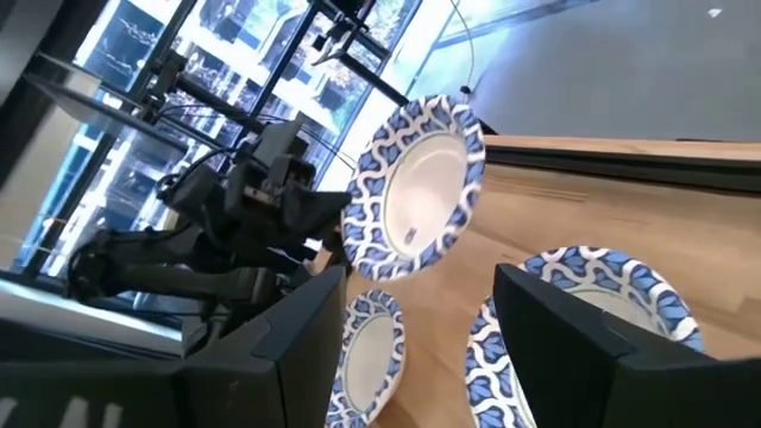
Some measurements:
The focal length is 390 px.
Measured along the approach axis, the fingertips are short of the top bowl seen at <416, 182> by 29.5 cm.
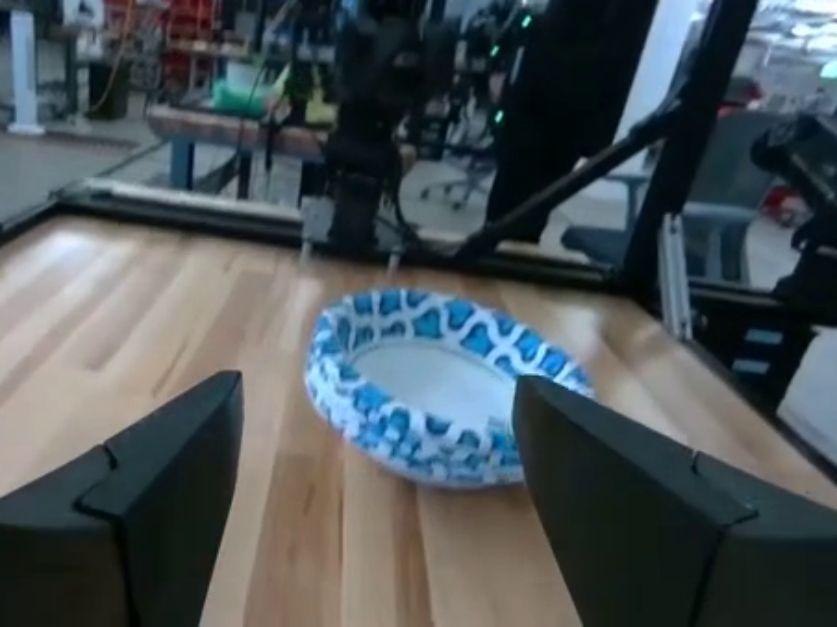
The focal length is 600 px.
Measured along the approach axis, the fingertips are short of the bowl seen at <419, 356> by 31.3 cm.
